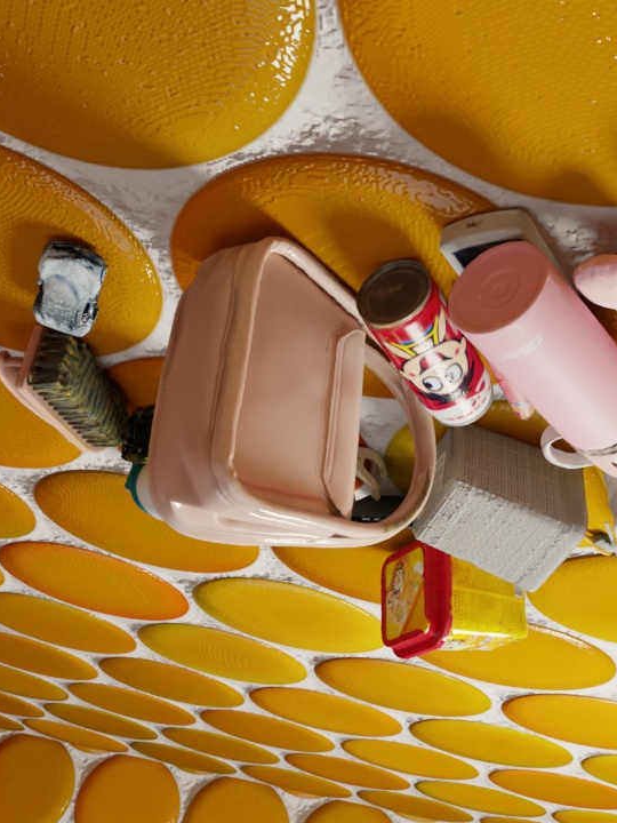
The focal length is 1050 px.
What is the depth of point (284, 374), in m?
0.683
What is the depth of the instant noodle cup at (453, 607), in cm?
107.9
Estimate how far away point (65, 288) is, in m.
0.774
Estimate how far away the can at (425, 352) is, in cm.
72.5
